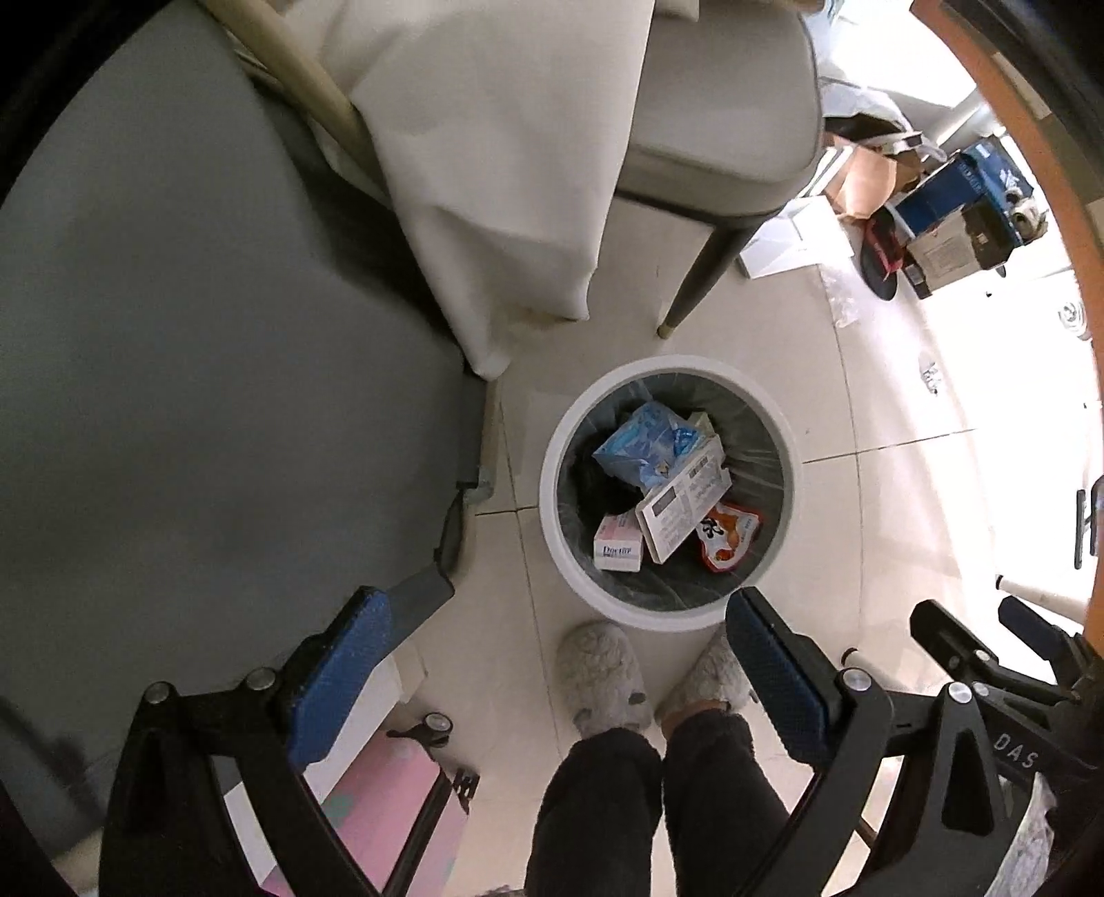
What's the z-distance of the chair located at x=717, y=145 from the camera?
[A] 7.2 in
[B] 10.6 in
A
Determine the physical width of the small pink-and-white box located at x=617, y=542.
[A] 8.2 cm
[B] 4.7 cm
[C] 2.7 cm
B
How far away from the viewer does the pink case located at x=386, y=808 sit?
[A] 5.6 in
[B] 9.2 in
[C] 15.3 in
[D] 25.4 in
C
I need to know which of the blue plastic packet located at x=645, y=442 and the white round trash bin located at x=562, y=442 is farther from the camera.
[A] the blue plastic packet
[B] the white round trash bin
A
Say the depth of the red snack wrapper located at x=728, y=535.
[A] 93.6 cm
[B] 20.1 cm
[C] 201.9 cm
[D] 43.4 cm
D
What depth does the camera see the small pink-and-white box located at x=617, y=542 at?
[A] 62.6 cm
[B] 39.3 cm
B
